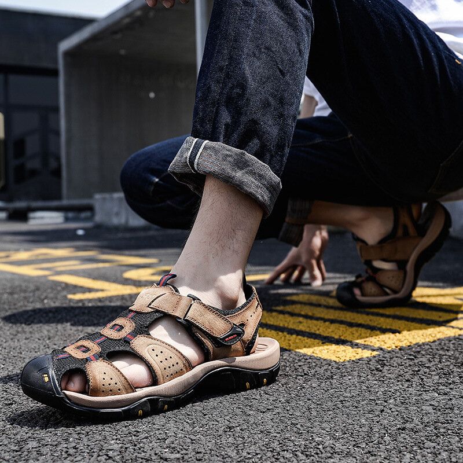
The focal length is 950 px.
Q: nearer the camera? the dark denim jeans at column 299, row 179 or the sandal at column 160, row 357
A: It's the sandal.
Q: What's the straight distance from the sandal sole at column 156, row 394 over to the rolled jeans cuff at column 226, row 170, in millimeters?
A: My estimate is 239 millimeters.
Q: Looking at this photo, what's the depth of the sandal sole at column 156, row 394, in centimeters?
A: Estimated at 95.2 centimeters.
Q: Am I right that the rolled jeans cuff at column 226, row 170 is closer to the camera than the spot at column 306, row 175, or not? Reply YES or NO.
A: YES.
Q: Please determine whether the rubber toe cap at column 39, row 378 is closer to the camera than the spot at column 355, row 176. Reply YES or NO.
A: YES.
